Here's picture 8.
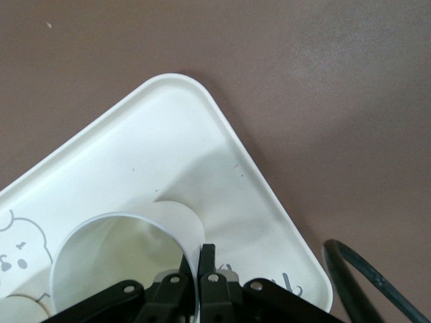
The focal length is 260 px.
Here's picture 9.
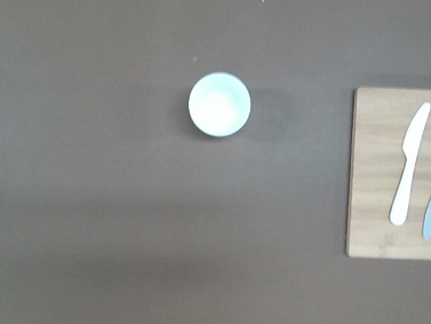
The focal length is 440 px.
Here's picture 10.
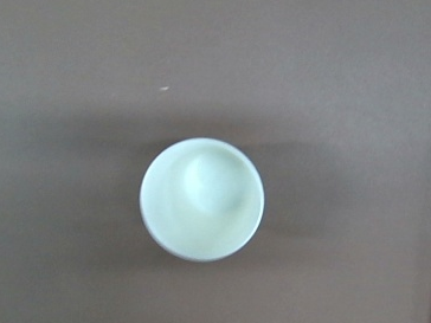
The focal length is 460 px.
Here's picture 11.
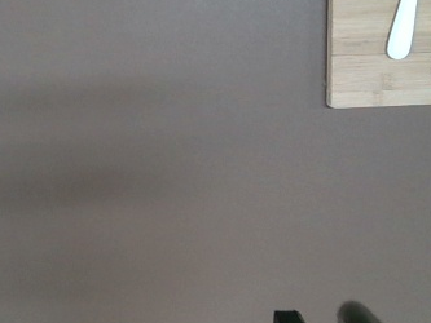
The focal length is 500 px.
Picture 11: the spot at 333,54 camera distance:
20.7 inches
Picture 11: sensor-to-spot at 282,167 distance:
22.2 inches
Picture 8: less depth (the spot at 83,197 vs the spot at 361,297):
the spot at 361,297
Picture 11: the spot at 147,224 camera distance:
22.5 inches
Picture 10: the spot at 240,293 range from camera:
14.6 inches
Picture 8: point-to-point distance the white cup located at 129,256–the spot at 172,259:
1.4 inches
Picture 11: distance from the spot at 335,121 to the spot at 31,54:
13.2 inches
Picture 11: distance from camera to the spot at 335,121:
21.9 inches
